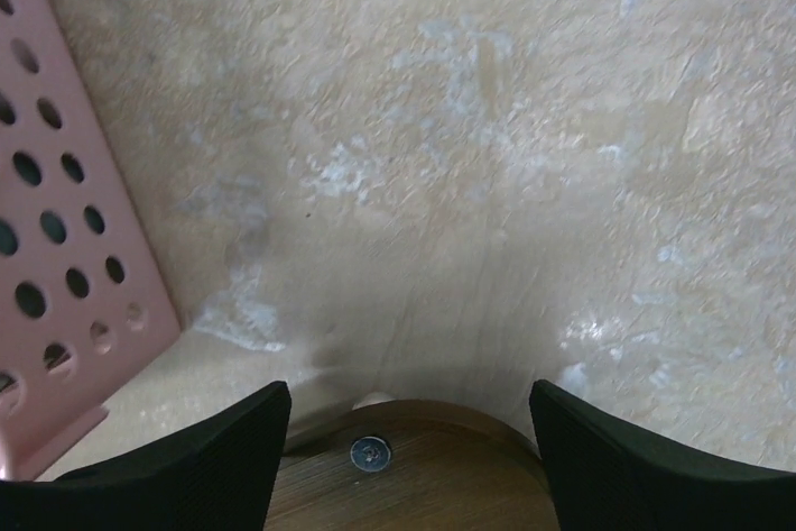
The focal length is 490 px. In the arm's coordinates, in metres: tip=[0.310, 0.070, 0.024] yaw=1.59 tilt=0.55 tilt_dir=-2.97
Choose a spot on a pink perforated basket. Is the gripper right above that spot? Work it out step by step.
Pink perforated basket: at (54, 312)
Where the gripper would land: (415, 365)
Offset right in the picture ≈ -0.079 m
Offset up in the picture ≈ 0.033 m
Picture right, in the arm's axes = (cos(yaw), sin(yaw)) = (cos(1.59), sin(1.59)) = (-0.019, 1.000)
Picture up, in the arm's axes = (-sin(yaw), cos(yaw)) = (-1.000, -0.019)
Move = offset right · picture right + offset up · picture up = -0.079 · (-0.019, 1.000) + 0.033 · (-1.000, -0.019) = (-0.031, -0.080) m
Goal = tip + move = (0.310, 0.070) + (-0.031, -0.080) = (0.279, -0.010) m
Length of the move = √((-0.031)² + (-0.080)²) = 0.086 m
Lined up (within 0.02 m)? 0.086 ≥ 0.02, so no
